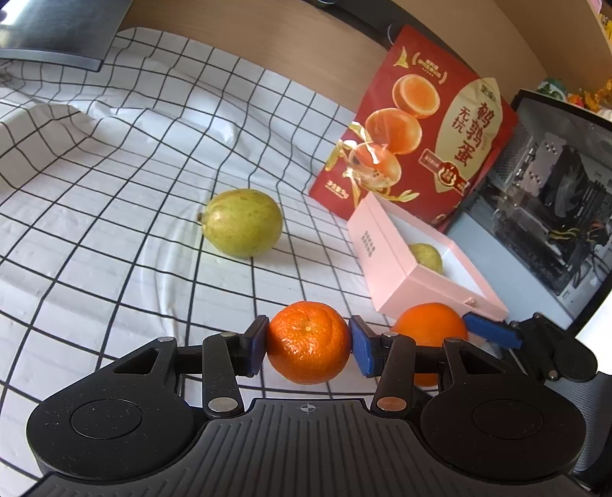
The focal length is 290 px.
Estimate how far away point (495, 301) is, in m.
0.34
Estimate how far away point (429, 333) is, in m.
0.19
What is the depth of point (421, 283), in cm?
26.9
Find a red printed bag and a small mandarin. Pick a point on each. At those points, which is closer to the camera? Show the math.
Red printed bag: at (417, 130), depth ≈ 39.4 cm
Small mandarin: at (306, 354), depth ≈ 12.2 cm
Depths: 12.2 < 39.4
Closer: small mandarin
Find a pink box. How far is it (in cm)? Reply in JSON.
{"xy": [397, 283], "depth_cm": 27.2}
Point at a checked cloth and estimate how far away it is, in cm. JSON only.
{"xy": [115, 229], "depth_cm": 19.3}
